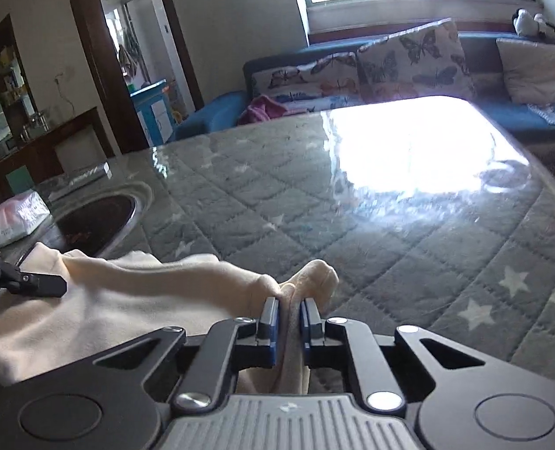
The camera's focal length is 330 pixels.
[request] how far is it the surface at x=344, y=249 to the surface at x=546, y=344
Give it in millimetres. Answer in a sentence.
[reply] The straight-line distance between the surface at x=344, y=249 and the surface at x=546, y=344 is 191 mm.
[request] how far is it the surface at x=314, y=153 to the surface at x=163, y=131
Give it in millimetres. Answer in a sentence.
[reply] The straight-line distance between the surface at x=314, y=153 and the surface at x=163, y=131 is 3127 mm.
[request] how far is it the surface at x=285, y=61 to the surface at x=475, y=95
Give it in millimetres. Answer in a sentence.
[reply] The straight-line distance between the surface at x=285, y=61 and the surface at x=475, y=95 is 1157 mm.
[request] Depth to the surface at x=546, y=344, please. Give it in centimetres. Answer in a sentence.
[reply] The range from the camera to the surface at x=546, y=344 is 14.8 cm.
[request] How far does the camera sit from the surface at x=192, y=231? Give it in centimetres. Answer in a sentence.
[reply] From the lens, the surface at x=192, y=231 is about 38.0 cm away.
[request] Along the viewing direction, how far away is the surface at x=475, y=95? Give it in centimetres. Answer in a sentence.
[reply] The surface at x=475, y=95 appears at a camera distance of 151.6 cm.
